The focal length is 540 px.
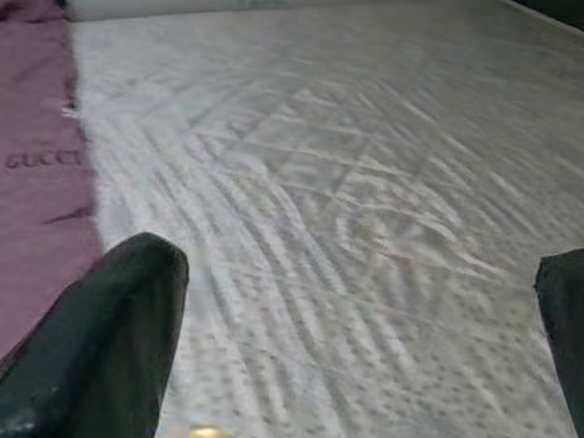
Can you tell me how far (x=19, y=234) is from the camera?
2.148 feet

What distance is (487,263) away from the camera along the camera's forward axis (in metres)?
0.66

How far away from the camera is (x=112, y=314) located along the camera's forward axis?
2.80 inches

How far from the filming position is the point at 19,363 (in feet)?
0.21

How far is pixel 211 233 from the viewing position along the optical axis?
0.69 meters

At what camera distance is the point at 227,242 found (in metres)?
0.68

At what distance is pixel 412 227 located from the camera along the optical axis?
70.9cm

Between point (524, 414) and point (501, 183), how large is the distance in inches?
16.02

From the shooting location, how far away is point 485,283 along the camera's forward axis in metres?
0.63

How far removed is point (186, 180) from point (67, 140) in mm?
187

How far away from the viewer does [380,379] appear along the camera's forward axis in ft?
1.69

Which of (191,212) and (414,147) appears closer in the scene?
(191,212)

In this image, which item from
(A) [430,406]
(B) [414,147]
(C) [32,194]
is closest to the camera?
(A) [430,406]

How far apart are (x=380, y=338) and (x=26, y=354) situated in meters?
0.52

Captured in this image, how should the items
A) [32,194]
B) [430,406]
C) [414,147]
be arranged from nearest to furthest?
[430,406] → [32,194] → [414,147]

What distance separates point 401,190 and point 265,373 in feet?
1.21

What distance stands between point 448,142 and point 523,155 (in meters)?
0.12

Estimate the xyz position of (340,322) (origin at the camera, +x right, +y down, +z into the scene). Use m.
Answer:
(0.052, 0.111, 0.573)

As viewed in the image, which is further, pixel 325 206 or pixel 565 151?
pixel 565 151

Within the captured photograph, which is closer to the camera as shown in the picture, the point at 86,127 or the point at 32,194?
the point at 32,194

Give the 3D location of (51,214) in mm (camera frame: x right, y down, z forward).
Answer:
(-296, -5, 688)

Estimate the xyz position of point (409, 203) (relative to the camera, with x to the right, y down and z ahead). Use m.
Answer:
(0.165, -0.021, 0.753)

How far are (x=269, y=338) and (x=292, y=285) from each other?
0.08 meters
